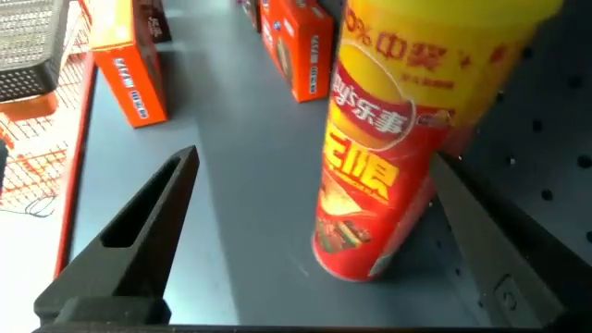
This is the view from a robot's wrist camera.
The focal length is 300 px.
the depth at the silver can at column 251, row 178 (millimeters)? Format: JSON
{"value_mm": null}
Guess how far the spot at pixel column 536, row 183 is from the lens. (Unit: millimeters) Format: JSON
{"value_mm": 162}
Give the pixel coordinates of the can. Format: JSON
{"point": [371, 185]}
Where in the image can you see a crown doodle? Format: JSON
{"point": null}
